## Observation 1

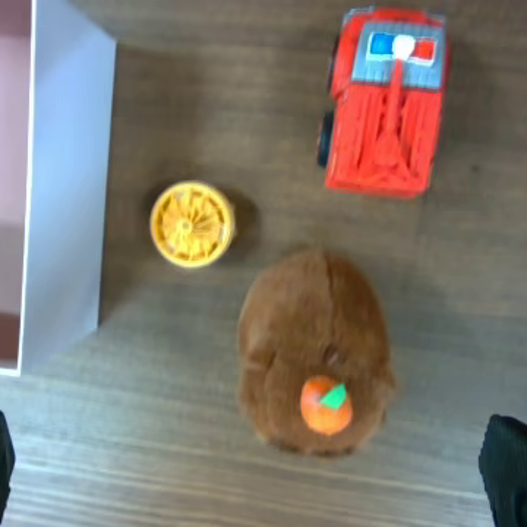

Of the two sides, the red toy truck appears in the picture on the right.
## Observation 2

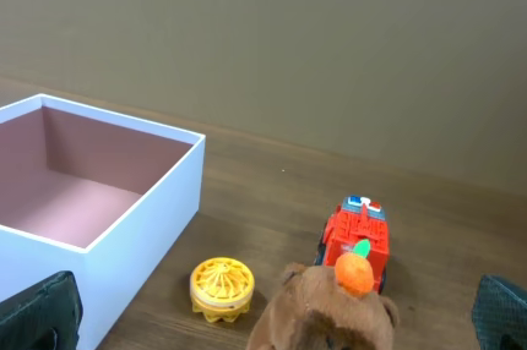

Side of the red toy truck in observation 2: right.
